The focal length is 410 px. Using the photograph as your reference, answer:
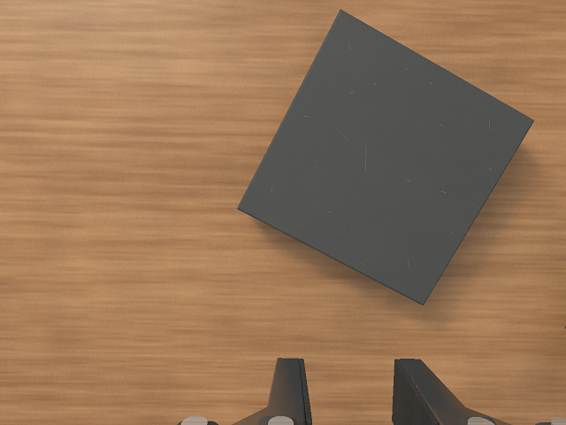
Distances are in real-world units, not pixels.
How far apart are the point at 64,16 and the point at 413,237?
16.7cm

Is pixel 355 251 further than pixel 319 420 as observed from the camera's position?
No

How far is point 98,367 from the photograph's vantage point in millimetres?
188

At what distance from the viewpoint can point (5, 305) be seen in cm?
18.4

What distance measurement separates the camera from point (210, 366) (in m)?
0.19

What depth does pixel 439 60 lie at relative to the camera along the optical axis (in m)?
0.17

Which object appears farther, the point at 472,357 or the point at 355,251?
the point at 472,357

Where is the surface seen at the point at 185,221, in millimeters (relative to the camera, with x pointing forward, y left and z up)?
(179, 43, -4)

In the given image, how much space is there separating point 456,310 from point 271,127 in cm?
11.8

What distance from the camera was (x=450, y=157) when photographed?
15.6 centimetres

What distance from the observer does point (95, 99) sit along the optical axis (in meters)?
0.17

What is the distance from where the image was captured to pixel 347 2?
16.7 cm

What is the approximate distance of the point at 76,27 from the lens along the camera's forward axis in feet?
0.55

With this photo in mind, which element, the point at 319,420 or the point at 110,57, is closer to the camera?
the point at 110,57

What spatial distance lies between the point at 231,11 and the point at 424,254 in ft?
0.41

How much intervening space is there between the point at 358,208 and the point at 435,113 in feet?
0.15

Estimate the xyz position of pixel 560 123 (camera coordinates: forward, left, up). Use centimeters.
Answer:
(17.5, -11.9, 3.8)
